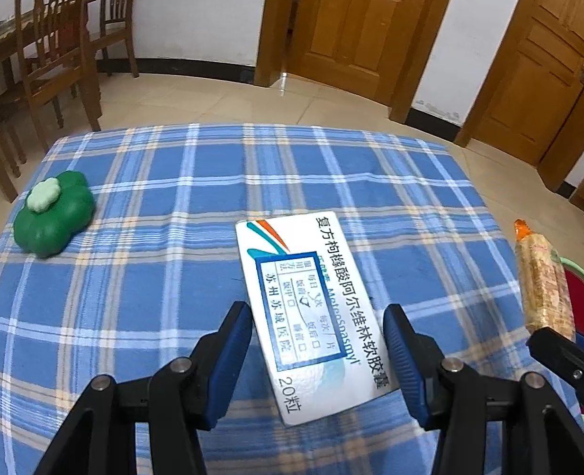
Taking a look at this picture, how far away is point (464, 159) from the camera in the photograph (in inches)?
58.94

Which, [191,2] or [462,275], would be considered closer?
[462,275]

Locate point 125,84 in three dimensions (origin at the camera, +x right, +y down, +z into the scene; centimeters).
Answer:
(-124.8, -109.2, 165.8)

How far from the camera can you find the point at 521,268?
14.1 centimetres

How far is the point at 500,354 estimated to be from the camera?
0.181m

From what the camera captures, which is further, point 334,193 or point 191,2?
point 191,2

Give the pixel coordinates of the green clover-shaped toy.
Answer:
(51, 219)

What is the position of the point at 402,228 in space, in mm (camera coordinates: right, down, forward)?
(103, -9, 258)

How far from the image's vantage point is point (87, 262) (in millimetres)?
197

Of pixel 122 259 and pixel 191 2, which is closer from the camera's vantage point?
pixel 122 259

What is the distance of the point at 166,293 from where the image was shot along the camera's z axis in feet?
0.632

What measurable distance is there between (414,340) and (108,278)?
8.32 inches

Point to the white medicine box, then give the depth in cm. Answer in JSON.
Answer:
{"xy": [309, 314], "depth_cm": 11.2}

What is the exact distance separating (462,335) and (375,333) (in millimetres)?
132

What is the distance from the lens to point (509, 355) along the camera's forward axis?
179mm

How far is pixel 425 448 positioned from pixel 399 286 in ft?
0.418

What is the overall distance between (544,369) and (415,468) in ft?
0.513

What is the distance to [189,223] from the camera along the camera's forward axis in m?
0.234

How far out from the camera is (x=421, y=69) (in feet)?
4.384
